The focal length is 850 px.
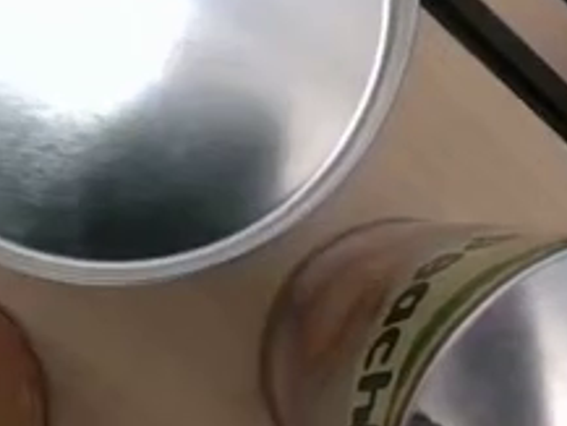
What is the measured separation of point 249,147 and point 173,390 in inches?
3.94

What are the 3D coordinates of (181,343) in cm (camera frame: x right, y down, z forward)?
(-2.5, 3.2, 20.5)

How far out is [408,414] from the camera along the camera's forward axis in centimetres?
10.4

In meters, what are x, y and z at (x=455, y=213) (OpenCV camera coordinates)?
(0.044, 0.000, 0.217)

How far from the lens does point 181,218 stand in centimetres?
12.1

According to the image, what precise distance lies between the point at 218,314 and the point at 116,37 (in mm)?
101

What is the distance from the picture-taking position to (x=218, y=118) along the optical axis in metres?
0.12

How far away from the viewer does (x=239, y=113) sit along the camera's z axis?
121mm

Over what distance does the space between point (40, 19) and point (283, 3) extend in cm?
3.2

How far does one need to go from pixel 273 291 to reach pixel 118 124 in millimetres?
97

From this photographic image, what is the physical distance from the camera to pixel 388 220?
8.04 inches

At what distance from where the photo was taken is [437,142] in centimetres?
21.4

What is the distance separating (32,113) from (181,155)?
21 mm

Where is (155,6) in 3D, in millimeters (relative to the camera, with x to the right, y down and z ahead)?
(-17, -27, 118)

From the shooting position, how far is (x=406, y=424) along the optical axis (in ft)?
0.34

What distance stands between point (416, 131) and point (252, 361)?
70 mm

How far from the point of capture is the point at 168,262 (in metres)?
0.12

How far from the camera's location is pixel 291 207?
0.12 m
